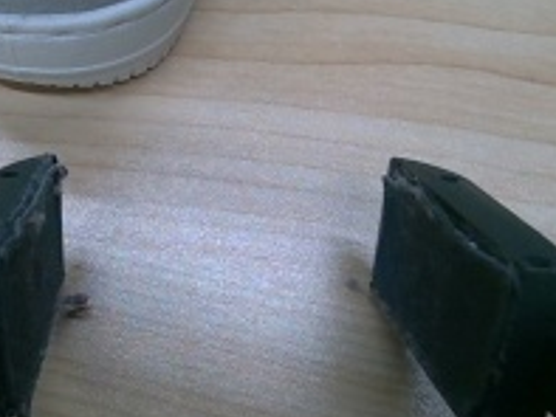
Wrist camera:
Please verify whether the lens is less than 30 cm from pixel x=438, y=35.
yep
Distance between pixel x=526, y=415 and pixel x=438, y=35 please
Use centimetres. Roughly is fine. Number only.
9
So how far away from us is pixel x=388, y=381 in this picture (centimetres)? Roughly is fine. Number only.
10
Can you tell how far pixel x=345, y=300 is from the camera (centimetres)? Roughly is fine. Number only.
11
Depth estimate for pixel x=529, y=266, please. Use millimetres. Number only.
69
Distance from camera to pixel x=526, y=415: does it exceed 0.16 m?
nope
